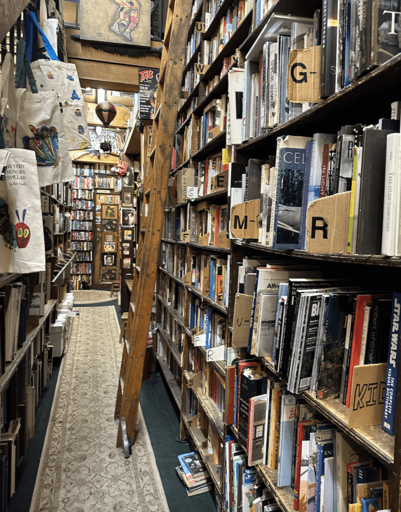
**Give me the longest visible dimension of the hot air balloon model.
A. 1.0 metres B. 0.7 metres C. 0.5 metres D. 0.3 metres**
C

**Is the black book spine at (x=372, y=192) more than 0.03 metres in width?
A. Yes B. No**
A

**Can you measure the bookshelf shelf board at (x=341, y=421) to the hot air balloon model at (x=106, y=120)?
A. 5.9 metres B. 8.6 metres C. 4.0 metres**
C

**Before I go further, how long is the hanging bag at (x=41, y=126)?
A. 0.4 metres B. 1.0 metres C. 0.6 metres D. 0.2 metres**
C

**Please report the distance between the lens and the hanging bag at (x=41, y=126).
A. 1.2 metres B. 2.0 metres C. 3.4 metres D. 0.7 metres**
B

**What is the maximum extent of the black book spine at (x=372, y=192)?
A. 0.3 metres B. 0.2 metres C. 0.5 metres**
A

